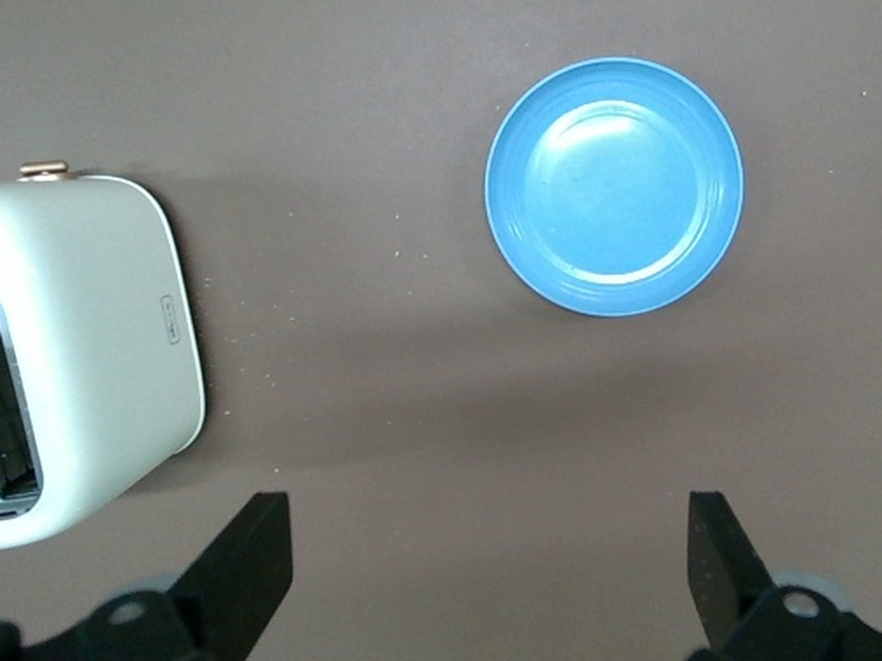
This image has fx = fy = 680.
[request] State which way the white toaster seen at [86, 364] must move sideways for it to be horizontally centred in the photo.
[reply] right
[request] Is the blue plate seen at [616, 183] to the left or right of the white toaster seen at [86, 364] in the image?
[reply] right
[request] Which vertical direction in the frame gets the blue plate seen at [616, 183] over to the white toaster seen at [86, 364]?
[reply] down
